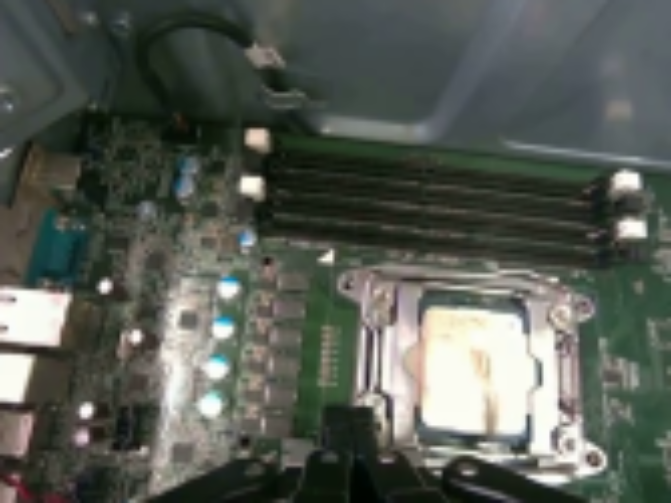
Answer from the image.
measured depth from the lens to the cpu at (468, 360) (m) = 0.169
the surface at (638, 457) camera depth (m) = 0.173
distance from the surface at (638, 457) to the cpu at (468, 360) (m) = 0.074
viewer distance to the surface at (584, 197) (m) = 0.197
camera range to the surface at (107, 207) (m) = 0.179
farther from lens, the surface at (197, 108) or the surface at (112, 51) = surface at (197, 108)
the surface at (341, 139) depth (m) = 0.198
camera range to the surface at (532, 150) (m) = 0.198
